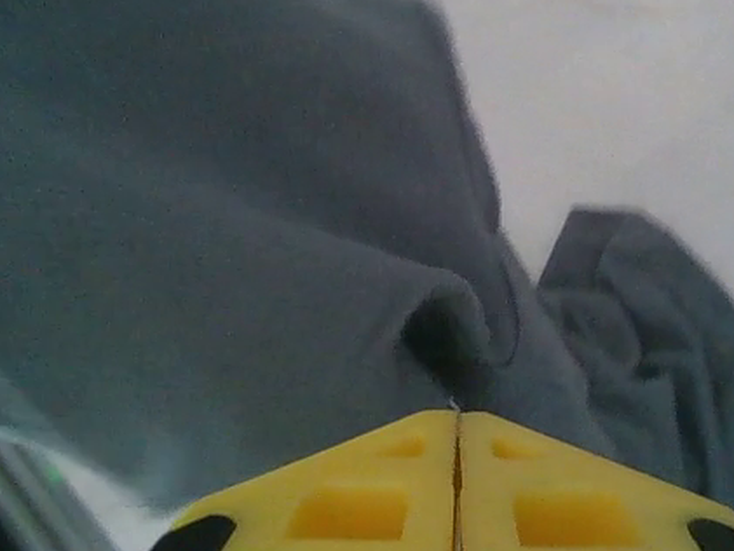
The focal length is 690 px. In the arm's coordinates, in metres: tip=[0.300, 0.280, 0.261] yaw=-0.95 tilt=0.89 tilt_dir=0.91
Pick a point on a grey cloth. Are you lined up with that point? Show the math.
Grey cloth: pixel (292, 203)
Where the gripper would land, going straight down: (637, 460)
Gap right in the image ≈ -0.039 m
Gap up in the image ≈ 0.045 m
Image right, in the arm's axes = (cos(yaw), sin(yaw)) = (cos(-0.95), sin(-0.95)) = (0.582, -0.813)
Image up, in the arm's axes = (-sin(yaw), cos(yaw)) = (0.813, 0.582)
Move = gap right × image right + gap up × image up = -0.039 × (0.582, -0.813) + 0.045 × (0.813, 0.582) = (0.014, 0.058) m
Goal = tip + move = (0.300, 0.280) + (0.014, 0.058) = (0.314, 0.338) m
Distance to move = √(0.014² + 0.058²) = 0.060 m
Lined up (within 0.02 m)? 0.060 ≥ 0.02, so no
